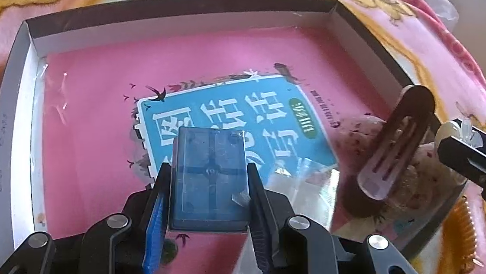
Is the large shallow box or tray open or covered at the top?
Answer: It is open at the top, so its inside can be seen.
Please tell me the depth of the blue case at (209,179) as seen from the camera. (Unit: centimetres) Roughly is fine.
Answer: 10 cm.
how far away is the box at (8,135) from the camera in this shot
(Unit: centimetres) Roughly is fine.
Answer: 12 cm.
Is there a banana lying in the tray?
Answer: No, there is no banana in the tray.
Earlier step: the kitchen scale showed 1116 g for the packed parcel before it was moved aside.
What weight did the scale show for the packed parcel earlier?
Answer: The scale showed 1116 g for the packed parcel.
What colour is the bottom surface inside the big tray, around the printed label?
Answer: Pink
